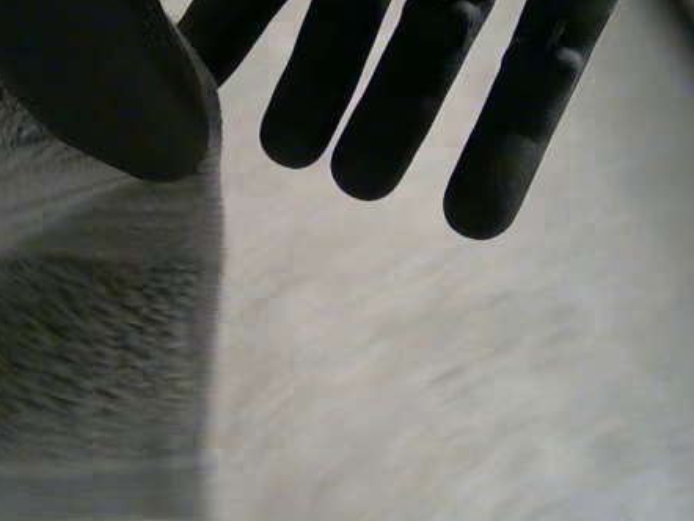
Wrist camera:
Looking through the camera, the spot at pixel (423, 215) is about 74.3 centimeters away.
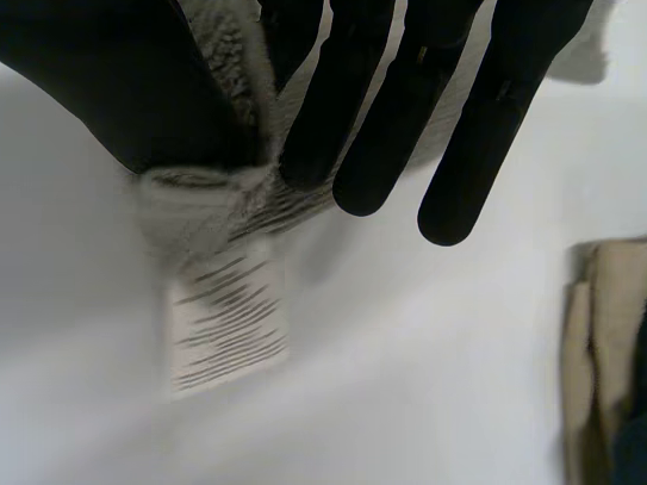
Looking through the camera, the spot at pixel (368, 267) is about 20.0 centimeters away.
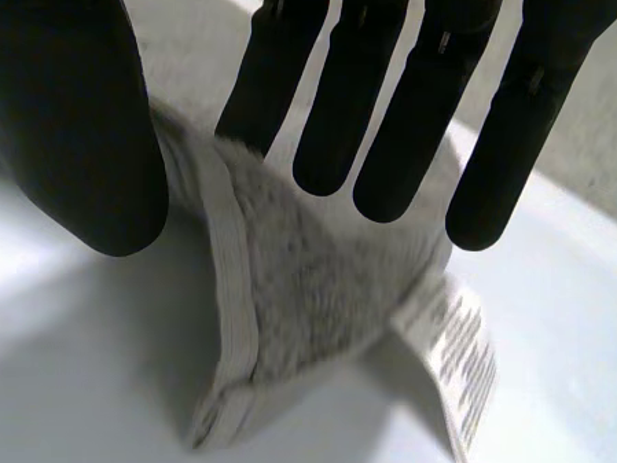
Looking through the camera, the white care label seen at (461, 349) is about 17.5 centimeters away.
